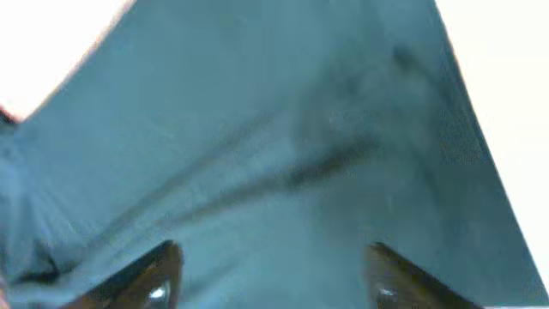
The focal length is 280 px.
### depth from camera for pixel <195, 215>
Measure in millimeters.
238 mm

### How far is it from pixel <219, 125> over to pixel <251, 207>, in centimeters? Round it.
6 cm

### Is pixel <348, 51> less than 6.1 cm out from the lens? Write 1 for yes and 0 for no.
0

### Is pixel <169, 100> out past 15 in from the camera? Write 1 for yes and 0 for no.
0

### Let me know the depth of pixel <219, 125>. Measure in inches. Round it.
8 in

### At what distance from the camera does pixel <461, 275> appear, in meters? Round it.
0.16 m

